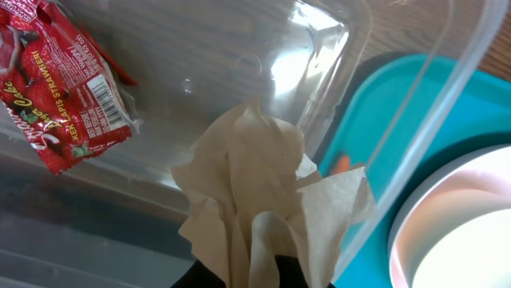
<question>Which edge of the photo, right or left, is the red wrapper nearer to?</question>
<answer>Left.</answer>
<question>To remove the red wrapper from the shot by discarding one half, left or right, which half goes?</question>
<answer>Left.</answer>
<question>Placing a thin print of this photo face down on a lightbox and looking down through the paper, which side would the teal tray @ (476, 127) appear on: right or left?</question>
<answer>Left.</answer>
